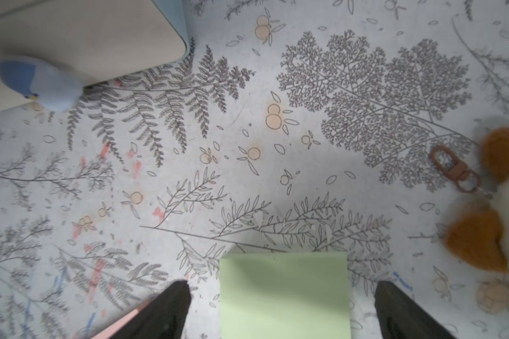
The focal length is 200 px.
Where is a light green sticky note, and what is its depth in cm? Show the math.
Pixel: (285, 311)
Opposite edges: (221, 306), (348, 304)
Size in pixels = sqrt((348 - 221)^2 + (306 - 304)^2) = 127 px
Real size ≈ 7.2 cm
Depth = focal length * real size / size in pixels = 200 * 7.2 / 127 = 11.3 cm
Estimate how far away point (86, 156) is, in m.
0.146
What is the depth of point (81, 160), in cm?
14.7
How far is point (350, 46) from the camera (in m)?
0.133
